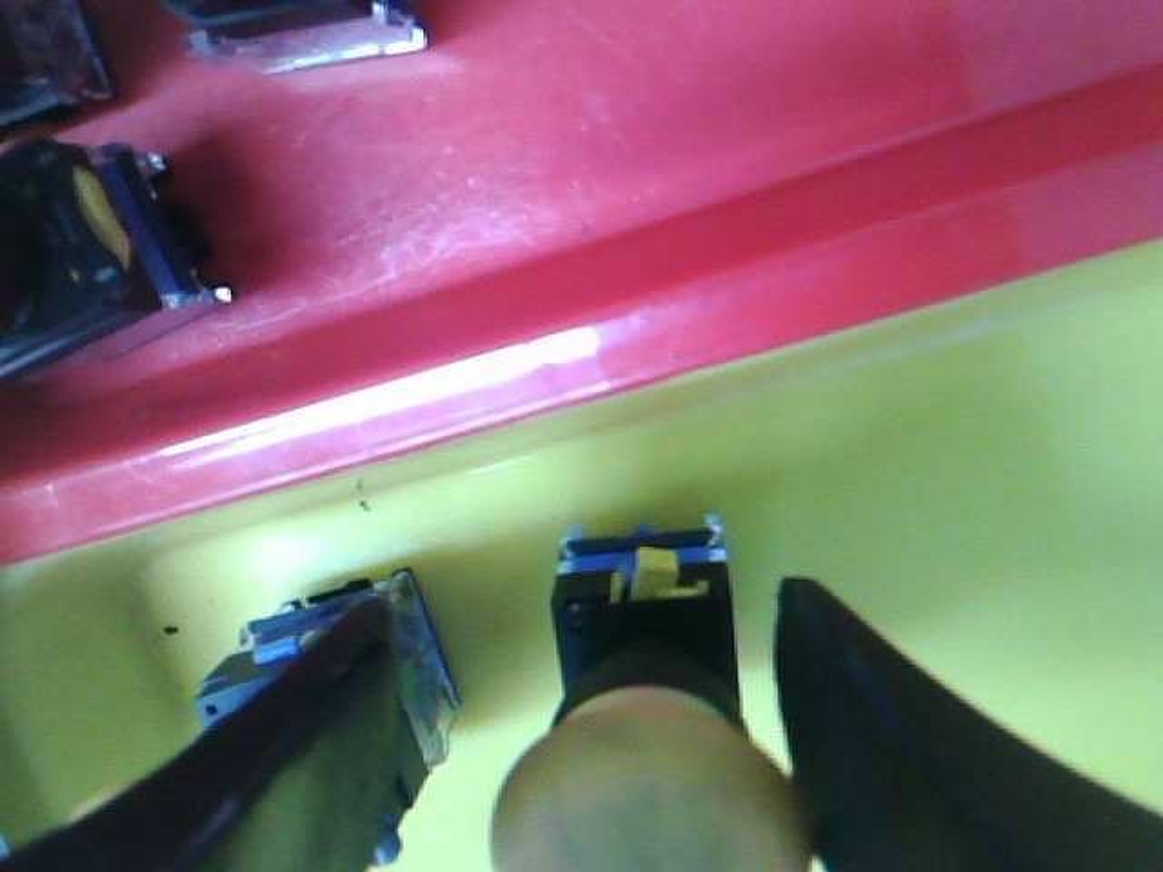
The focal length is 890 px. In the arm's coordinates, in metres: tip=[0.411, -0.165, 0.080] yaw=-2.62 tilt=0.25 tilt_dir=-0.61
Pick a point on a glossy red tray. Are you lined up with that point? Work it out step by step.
Glossy red tray: pixel (578, 200)
Going straight down, the gripper lands at: (598, 660)
Error right in the picture ≈ -0.007 m
Error up in the picture ≈ 0.064 m
Picture right, in the arm's axes = (cos(yaw), sin(yaw)) = (cos(-2.62), sin(-2.62)) = (-0.867, -0.498)
Picture up, in the arm's axes = (-sin(yaw), cos(yaw)) = (0.498, -0.867)
Move = error right * picture right + error up * picture up = -0.007 * (-0.867, -0.498) + 0.064 * (0.498, -0.867) = (0.038, -0.052) m
Target = tip + move = (0.411, -0.165) + (0.038, -0.052) = (0.449, -0.217) m
Length of the move = sqrt(0.038^2 + (-0.052)^2) = 0.064 m
Lined up (within 0.02 m)? 0.064 >= 0.02, so no
